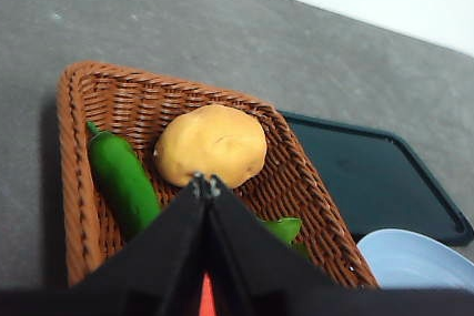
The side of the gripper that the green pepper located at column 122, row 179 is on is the left.
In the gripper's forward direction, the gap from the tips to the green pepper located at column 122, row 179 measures 6.8 inches.
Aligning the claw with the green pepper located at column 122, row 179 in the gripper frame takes 2.1 inches to the left and 3.8 inches down.
